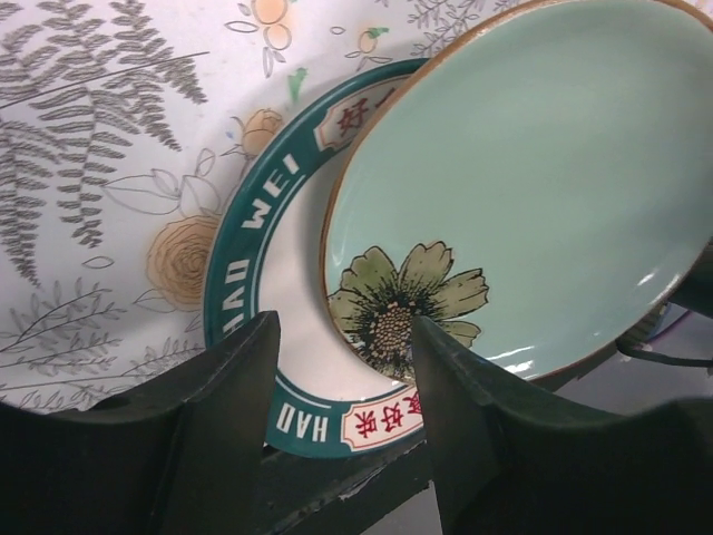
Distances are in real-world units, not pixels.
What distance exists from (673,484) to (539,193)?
19.5 centimetres

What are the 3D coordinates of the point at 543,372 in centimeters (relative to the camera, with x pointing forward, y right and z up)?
(26.4, 11.9, -6.2)

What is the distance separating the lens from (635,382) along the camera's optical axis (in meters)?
0.494

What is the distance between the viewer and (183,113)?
153 mm

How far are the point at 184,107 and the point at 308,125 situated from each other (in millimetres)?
44

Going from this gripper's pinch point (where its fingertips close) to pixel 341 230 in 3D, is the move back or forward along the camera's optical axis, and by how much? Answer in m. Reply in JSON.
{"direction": "forward", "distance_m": 0.034}

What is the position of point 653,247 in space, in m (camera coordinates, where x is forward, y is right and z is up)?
(0.236, 0.167, 0.013)

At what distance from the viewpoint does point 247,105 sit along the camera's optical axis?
163 mm

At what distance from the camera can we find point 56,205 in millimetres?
143

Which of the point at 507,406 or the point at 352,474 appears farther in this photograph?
the point at 352,474

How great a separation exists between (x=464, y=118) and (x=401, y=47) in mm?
47

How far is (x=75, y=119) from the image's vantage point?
137 mm

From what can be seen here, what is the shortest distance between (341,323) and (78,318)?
0.354ft

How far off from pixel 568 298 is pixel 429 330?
165 millimetres

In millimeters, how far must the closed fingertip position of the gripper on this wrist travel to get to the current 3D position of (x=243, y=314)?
51

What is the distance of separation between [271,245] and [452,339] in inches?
3.51

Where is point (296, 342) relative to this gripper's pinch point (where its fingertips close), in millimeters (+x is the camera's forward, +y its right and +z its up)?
(58, -23, -16)

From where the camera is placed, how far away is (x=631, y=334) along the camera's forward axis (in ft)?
1.443

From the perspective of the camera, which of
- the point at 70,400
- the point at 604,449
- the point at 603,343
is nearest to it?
the point at 604,449

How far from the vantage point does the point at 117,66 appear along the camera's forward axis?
5.41 inches

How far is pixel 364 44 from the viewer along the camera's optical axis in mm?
178

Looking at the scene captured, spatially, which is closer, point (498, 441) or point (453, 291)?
point (498, 441)

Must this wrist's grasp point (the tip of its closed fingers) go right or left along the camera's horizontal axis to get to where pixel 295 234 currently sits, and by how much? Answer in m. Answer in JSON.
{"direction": "left", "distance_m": 0.020}

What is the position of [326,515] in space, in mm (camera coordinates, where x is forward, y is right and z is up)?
(285, -14, -160)

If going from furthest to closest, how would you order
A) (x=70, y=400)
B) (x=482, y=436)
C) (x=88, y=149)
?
(x=70, y=400)
(x=88, y=149)
(x=482, y=436)

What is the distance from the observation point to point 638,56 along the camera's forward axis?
16.4 cm
